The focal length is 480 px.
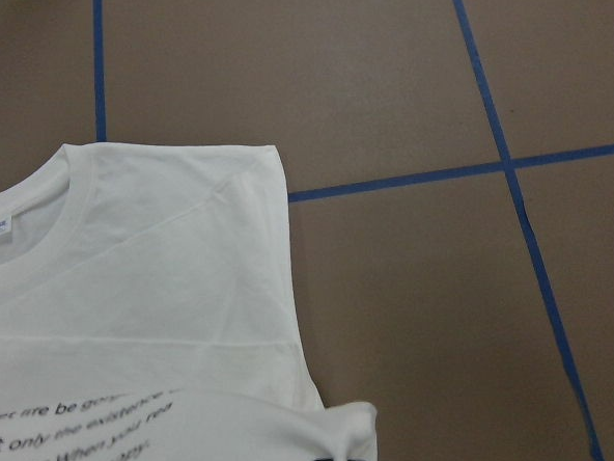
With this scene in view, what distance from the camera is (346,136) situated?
0.480 metres

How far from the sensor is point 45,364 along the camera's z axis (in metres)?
0.403

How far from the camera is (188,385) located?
0.398 meters

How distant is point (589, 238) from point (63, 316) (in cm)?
47.8

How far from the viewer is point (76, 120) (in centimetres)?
49.2

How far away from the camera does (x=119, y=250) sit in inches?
17.20

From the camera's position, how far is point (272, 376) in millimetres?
405

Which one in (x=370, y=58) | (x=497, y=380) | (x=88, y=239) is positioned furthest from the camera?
(x=370, y=58)

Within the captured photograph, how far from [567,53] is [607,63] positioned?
0.041 metres

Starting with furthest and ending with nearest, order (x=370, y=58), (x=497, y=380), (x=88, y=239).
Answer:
(x=370, y=58) → (x=88, y=239) → (x=497, y=380)

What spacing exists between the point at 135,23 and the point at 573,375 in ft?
1.829

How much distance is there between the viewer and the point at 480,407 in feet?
1.308

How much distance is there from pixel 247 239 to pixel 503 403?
0.260m

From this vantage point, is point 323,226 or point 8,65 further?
point 8,65

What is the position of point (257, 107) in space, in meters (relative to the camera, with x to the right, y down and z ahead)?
(-0.051, -0.127, 0.492)

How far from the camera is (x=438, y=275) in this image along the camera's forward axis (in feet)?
1.425

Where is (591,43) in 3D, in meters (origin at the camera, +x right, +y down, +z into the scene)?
(0.302, -0.199, 0.511)

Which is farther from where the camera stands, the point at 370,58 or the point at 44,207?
the point at 370,58

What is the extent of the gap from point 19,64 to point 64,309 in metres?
0.286

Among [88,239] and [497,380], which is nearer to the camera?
[497,380]

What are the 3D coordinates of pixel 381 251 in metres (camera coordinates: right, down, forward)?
(0.068, 0.020, 0.442)

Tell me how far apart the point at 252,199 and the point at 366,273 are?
0.417ft

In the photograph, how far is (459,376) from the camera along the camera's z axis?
40.6cm
